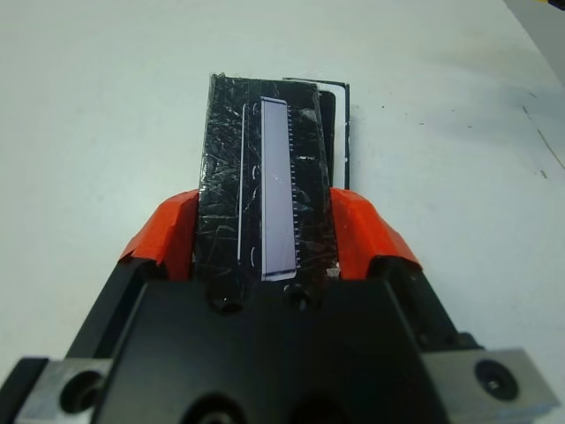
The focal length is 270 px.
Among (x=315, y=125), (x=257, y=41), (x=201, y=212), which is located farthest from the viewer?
(x=257, y=41)

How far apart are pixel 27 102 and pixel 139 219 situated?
16.7 cm

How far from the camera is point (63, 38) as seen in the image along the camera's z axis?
0.911 feet

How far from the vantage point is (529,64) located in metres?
0.281

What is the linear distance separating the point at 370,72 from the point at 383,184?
13.9 centimetres

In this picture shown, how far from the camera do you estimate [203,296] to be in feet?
0.190

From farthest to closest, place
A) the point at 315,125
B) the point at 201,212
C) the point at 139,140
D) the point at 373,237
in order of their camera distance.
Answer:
the point at 139,140, the point at 315,125, the point at 201,212, the point at 373,237

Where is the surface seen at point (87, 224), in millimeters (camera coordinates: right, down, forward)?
(-106, 1, 158)

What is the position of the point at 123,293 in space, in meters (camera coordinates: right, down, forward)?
(-0.037, 0.018, 0.068)

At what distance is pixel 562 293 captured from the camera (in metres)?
0.146

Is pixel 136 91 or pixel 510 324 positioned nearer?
pixel 510 324

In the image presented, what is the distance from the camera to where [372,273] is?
0.083m

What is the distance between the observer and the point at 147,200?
16.8cm

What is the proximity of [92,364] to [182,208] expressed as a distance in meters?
0.060

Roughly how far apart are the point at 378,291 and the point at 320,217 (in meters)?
0.057

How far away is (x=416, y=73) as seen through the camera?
258mm

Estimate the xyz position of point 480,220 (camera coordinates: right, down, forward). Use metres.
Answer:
(0.139, -0.002, 0.170)

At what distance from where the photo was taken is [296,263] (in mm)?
104

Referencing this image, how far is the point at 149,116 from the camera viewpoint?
211 millimetres

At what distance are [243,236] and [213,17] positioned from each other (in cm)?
32.1

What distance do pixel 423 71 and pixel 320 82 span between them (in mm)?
132

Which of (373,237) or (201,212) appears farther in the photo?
(201,212)
